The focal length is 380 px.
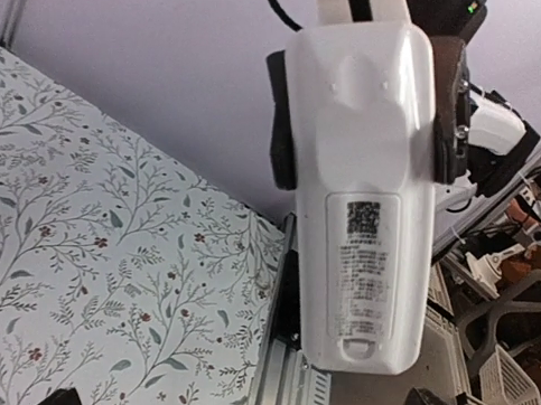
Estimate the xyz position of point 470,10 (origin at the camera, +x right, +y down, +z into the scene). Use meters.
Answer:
(0.134, -0.128, 0.210)

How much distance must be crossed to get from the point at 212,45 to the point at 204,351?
0.50 m

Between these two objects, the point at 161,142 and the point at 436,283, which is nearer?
the point at 161,142

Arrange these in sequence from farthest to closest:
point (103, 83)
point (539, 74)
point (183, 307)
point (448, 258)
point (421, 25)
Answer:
point (448, 258) > point (103, 83) > point (539, 74) > point (183, 307) > point (421, 25)

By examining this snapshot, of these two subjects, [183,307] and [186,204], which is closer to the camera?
[183,307]

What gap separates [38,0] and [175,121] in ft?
1.32

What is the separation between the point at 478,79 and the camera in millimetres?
577

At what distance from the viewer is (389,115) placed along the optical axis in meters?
0.11

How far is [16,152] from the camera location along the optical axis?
462 mm

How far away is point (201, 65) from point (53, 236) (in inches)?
15.72

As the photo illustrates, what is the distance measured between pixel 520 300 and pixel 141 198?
5.411 ft

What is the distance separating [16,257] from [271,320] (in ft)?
1.19

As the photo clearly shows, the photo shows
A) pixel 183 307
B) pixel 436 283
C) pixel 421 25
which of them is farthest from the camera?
pixel 436 283

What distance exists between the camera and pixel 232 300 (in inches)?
20.82

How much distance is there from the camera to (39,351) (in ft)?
1.03

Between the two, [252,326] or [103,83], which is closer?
[252,326]

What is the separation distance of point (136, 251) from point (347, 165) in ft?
1.40

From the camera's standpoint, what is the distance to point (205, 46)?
633 millimetres

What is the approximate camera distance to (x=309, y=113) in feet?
0.39

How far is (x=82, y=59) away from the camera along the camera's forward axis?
0.67 m

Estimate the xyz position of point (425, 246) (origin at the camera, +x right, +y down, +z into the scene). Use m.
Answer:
(0.055, 0.015, 0.128)

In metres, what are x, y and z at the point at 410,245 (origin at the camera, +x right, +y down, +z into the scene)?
(0.048, 0.014, 0.125)

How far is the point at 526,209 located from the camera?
2.426ft
